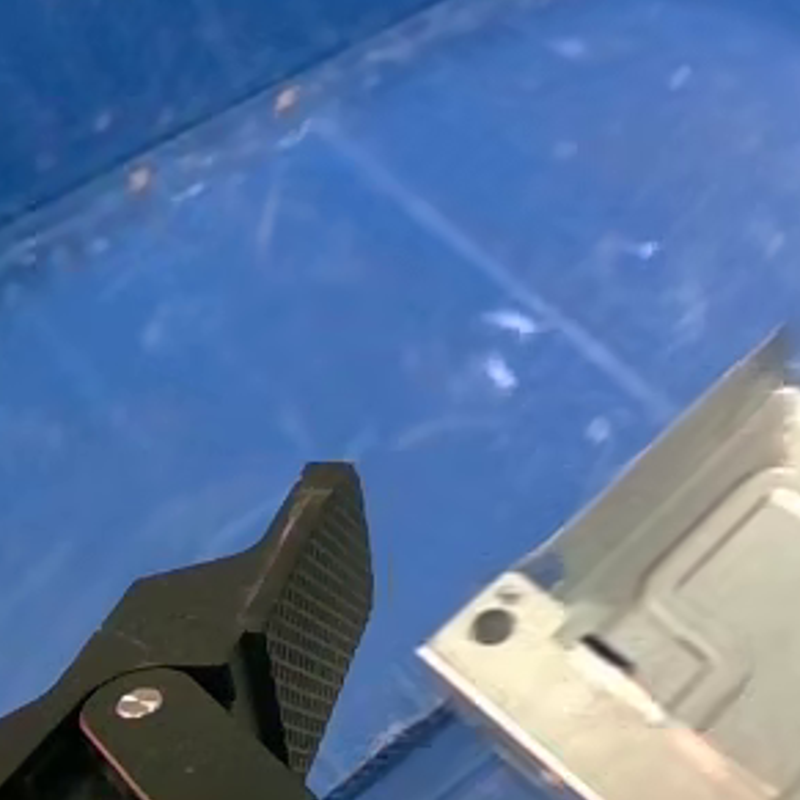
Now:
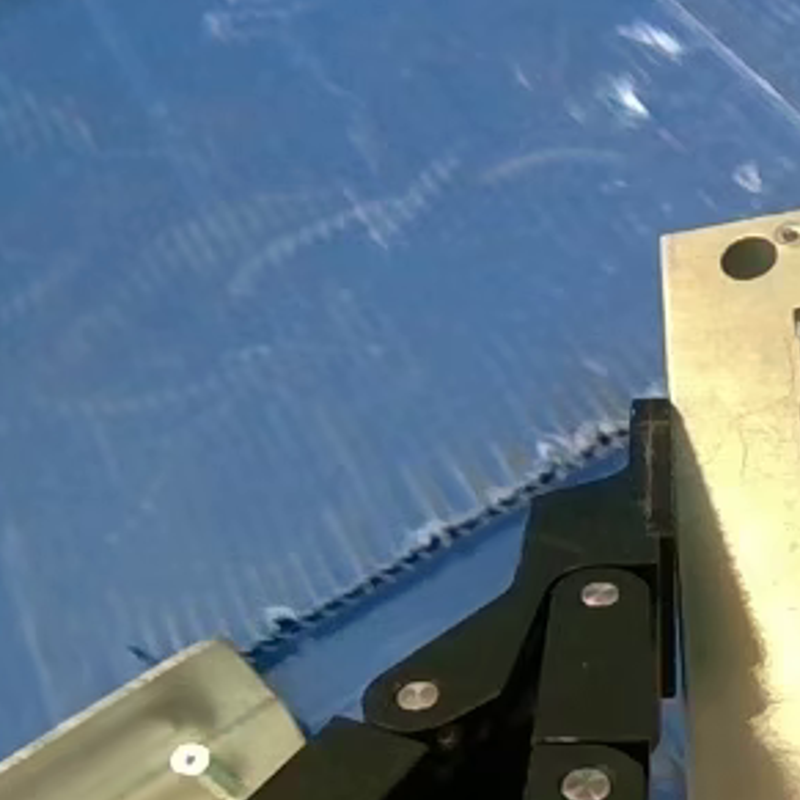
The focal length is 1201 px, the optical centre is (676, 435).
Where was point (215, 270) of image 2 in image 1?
[188, 544]
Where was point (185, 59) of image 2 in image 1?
[132, 367]
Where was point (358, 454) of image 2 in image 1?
hidden
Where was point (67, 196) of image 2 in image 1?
[51, 494]
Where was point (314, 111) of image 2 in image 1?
[248, 404]
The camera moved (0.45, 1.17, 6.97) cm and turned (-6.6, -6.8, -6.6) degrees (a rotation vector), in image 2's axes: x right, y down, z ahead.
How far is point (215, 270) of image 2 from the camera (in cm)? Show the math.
Same point in image 1: (188, 544)
Lens distortion: small
Without the rotation = (188, 544) rotated by (6.6, 6.8, 6.6) degrees = (346, 357)
Disparity in x = 346 - 215 = 131 px
Pixels from centre = 346 - 676 = -330 px
Depth = (focal length · move right - pixels from centre · move ahead) / disparity = (1201 · 0.45 - (-330) · 6.97) / 131 = (540.45 - (-2300.1)) / 131 = 2840.55 / 131 = 21.7 cm
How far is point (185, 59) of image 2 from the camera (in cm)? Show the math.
Same point in image 1: (132, 367)
Lens distortion: small
Without the rotation = (132, 367) rotated by (6.6, 6.8, 6.6) degrees = (307, 180)
Disparity in x = 307 - 185 = 122 px
Pixels from centre = 307 - 676 = -369 px
Depth = (focal length · move right - pixels from centre · move ahead) / disparity = (1201 · 0.45 - (-369) · 6.97) / 122 = (540.45 - (-2571.93)) / 122 = 3112.38 / 122 = 25.5 cm
